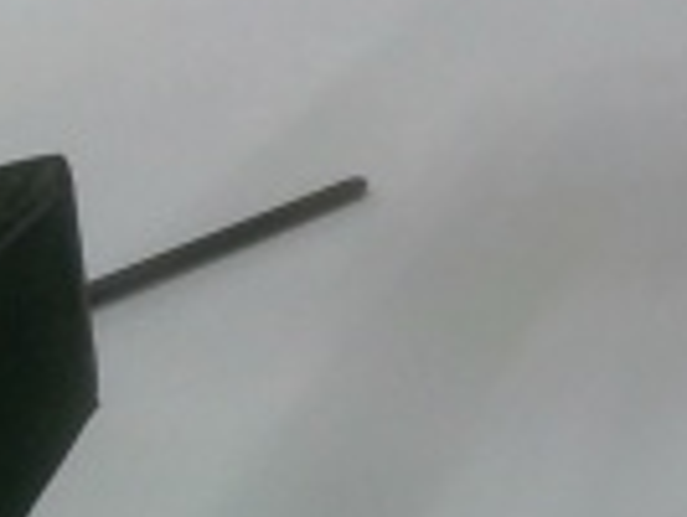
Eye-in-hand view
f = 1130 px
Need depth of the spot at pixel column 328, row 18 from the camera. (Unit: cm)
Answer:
40.8 centimeters
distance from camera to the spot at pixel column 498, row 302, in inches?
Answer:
11.8 inches
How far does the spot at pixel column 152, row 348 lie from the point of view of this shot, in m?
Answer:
0.282 meters
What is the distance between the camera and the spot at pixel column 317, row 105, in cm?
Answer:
36.5 centimeters
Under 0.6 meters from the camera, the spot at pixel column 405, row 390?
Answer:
yep
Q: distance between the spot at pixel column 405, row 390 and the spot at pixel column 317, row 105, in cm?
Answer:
12.2 centimeters
